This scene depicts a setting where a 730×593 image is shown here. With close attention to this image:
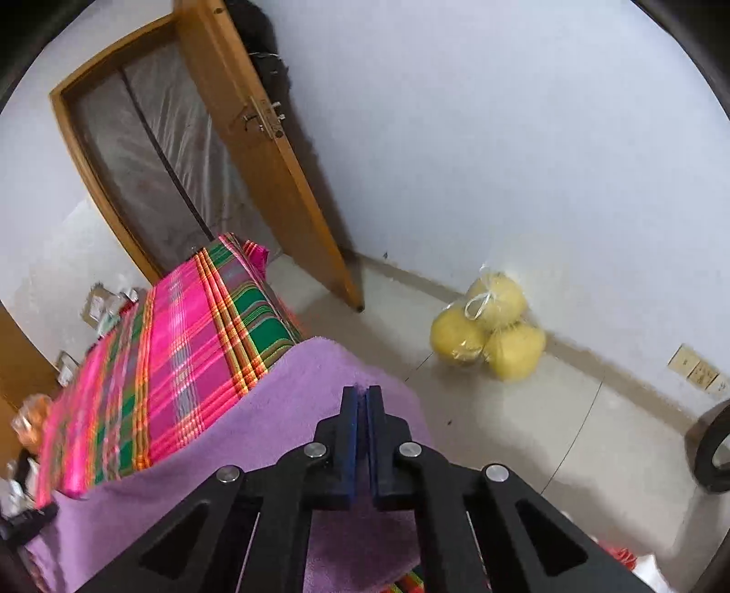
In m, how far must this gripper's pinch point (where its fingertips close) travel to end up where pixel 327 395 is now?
0.03

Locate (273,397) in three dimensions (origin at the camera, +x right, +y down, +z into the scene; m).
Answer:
(-0.055, 0.048, 0.161)

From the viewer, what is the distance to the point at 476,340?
31.35 inches

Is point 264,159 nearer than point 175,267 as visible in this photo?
Yes

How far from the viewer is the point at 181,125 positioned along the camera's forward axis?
1.18m

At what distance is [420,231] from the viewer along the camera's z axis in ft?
3.23

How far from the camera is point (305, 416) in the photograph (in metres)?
0.15

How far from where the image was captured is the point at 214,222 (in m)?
1.62

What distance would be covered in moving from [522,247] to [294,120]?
1.10 meters

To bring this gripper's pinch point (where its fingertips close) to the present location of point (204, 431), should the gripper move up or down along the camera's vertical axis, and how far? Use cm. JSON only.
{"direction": "down", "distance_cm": 3.9}

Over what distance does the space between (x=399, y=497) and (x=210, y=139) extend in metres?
2.04

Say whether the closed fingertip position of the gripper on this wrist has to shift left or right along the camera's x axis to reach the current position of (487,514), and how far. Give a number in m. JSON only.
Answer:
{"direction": "right", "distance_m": 0.031}

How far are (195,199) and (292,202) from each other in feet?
3.18

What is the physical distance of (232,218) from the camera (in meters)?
1.69

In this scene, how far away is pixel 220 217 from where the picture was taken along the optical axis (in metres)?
1.63

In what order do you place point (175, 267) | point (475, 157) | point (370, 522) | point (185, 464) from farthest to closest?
1. point (175, 267)
2. point (475, 157)
3. point (185, 464)
4. point (370, 522)

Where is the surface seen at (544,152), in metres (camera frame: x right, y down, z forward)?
(0.394, -0.363, 0.429)

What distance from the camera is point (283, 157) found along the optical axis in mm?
791

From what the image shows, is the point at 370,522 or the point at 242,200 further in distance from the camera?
the point at 242,200

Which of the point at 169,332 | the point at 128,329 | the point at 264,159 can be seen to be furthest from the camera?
the point at 264,159

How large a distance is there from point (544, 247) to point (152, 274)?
5.868ft

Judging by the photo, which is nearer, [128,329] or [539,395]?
[128,329]

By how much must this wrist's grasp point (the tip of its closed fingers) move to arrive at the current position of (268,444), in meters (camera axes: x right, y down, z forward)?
(-0.055, 0.034, 0.013)

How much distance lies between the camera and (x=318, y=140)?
1024 mm

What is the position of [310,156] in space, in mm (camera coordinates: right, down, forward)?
(-244, -780, 1158)

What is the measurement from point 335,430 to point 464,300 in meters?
0.82

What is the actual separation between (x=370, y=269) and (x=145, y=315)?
1.18 meters
